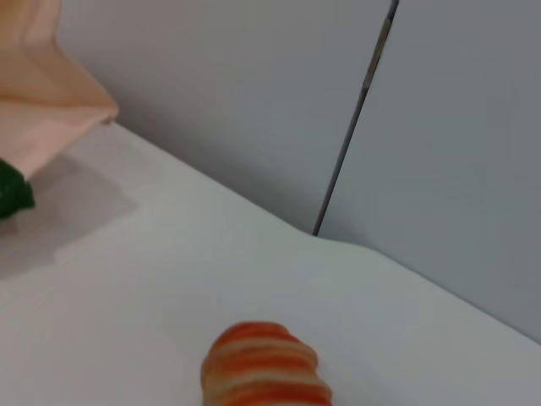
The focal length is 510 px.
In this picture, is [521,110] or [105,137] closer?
[521,110]

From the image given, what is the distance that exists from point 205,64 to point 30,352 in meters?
0.250

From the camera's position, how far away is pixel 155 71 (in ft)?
1.486

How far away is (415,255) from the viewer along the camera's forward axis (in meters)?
0.372

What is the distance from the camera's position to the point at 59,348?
26.9 centimetres

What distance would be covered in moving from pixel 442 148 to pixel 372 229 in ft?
0.289

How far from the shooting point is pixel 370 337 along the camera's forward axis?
31.8cm

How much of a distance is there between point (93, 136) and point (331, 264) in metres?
0.226

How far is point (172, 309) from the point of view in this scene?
0.995ft

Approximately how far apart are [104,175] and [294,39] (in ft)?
0.572

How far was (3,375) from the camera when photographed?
0.251 m

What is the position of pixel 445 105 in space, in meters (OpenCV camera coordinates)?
(0.102, -0.060, 0.310)

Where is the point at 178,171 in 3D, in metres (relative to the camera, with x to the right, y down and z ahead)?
(-0.079, -0.027, 0.415)

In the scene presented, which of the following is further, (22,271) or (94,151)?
(94,151)

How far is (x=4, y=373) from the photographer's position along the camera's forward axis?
0.252 metres

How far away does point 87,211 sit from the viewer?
1.169 feet

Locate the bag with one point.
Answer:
(42,94)
